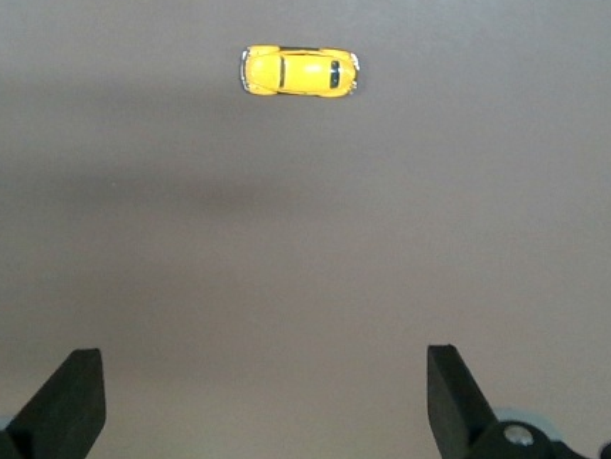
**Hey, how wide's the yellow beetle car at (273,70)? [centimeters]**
4.4cm.

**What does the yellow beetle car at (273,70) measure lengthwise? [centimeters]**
11.1cm.

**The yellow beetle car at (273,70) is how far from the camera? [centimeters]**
51.2cm.

